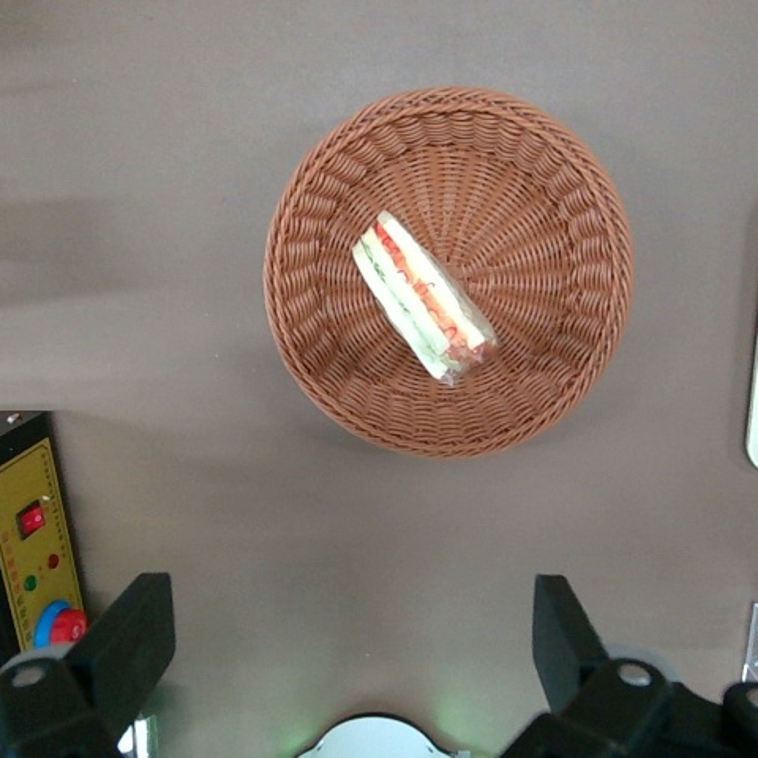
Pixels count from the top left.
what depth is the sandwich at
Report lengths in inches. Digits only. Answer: 17.6
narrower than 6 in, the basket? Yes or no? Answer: No.
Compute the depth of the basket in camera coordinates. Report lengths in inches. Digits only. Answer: 20.7
